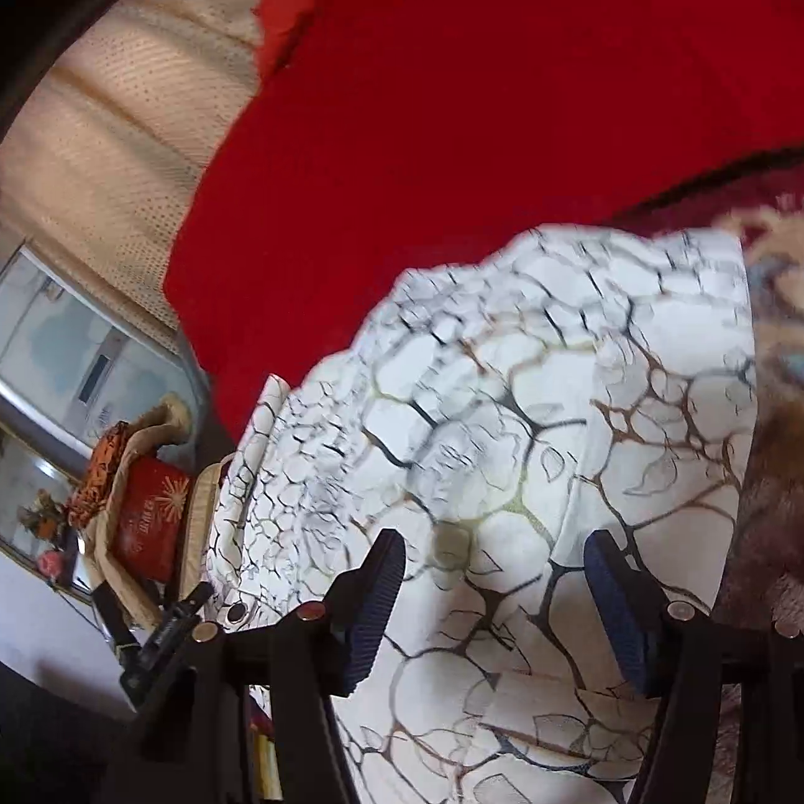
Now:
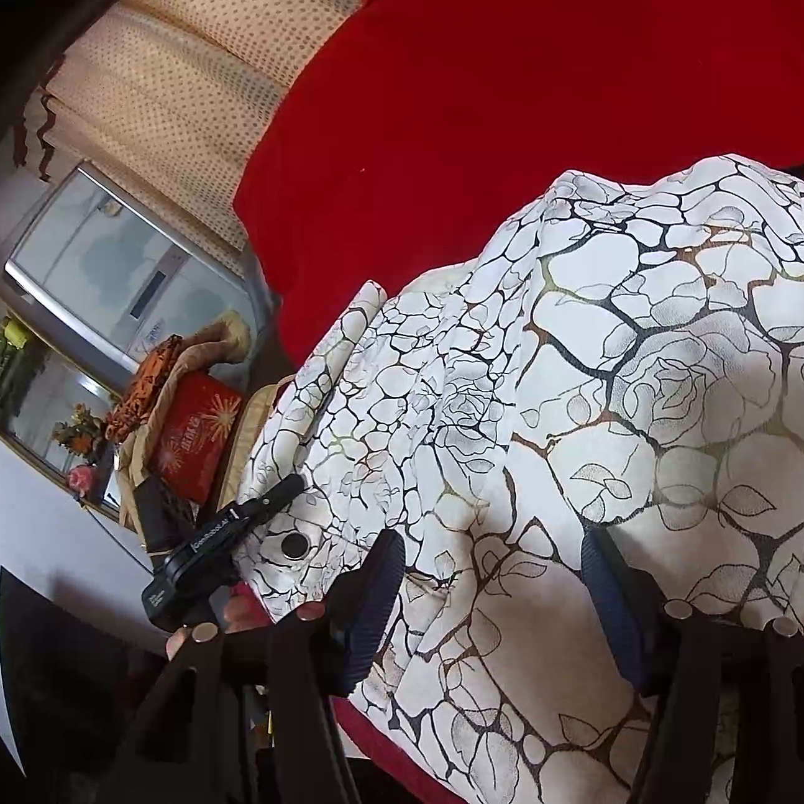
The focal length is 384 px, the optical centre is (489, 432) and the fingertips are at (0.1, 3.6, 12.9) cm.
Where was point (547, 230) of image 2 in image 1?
[380, 335]
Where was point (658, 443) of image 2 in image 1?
[434, 518]
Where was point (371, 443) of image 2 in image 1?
[281, 524]
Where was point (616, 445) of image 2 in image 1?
[410, 519]
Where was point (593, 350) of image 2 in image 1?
[401, 444]
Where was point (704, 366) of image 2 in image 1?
[466, 455]
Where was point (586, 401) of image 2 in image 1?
[394, 486]
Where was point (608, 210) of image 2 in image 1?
[429, 307]
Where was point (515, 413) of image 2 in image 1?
[350, 500]
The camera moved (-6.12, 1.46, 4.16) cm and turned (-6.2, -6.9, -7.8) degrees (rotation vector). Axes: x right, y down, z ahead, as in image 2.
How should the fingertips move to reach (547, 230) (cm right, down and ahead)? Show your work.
Match in image 1: (380, 335)
Lens distortion: too large to triangulate
Depth by eye ~ 17.4 cm
Right of the camera ~ 2.9 cm
Down from the camera ~ -10.3 cm
Offset = (right, down, depth) - fingertips = (2.9, -10.3, 17.4) - (0.1, 3.6, 12.9) = (2.8, -13.9, 4.5) cm
Would closing now pinch that exact spot? no
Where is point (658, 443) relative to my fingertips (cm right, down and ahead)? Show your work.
Match in image 1: (434, 518)
Lens distortion: too large to triangulate
Depth by eye ~ 11.3 cm
Right of the camera ~ 5.3 cm
Down from the camera ~ 0.4 cm
Offset = (right, down, depth) - fingertips = (5.3, 0.4, 11.3) - (0.1, 3.6, 12.9) = (5.2, -3.2, -1.6) cm
Would closing now pinch that exact spot? no
